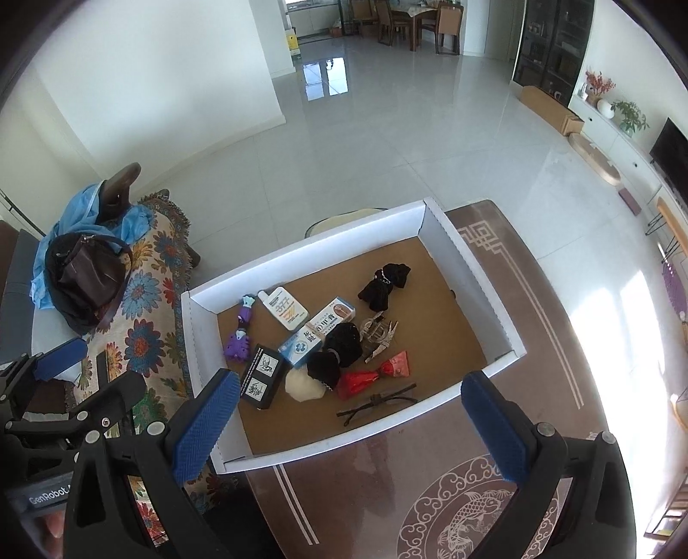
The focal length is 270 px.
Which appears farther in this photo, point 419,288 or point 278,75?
point 278,75

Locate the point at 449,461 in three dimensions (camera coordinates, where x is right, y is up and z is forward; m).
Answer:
(0.170, -0.279, 0.360)

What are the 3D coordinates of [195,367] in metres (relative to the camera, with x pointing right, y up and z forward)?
(-0.244, -0.114, 0.360)

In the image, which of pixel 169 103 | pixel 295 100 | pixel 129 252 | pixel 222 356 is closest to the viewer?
pixel 222 356

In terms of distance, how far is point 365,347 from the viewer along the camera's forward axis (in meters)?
0.423

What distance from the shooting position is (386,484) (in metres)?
0.356

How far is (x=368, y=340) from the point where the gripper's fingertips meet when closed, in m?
0.294

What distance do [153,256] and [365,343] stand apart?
0.804 meters

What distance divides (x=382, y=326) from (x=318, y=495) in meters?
0.316

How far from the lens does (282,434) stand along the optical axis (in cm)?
40.2

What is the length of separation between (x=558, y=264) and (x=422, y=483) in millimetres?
1231

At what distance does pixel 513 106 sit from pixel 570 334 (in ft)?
8.346

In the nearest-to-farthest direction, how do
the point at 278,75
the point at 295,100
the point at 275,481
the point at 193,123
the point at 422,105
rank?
1. the point at 275,481
2. the point at 193,123
3. the point at 422,105
4. the point at 295,100
5. the point at 278,75

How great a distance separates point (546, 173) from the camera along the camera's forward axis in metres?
1.277

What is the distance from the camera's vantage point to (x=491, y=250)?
506 millimetres

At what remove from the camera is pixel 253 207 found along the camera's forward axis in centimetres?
130.9

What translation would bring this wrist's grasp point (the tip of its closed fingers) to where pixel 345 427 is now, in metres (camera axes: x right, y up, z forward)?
(-0.007, -0.181, 0.270)

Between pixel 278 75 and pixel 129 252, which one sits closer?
pixel 129 252

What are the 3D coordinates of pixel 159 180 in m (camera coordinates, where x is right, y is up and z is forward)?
(-1.528, 0.928, 1.582)

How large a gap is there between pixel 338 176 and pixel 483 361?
1226 millimetres

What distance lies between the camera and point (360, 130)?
5.002 feet

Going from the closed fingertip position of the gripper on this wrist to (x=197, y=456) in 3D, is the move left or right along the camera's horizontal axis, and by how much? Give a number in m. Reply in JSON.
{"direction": "left", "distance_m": 0.054}

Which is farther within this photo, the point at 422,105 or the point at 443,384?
the point at 422,105

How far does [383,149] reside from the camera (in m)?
1.413

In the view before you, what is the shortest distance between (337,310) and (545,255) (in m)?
1.175

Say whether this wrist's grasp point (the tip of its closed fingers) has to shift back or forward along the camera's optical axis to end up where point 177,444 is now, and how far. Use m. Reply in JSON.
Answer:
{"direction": "back", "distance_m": 0.069}

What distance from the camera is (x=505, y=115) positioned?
1.594m
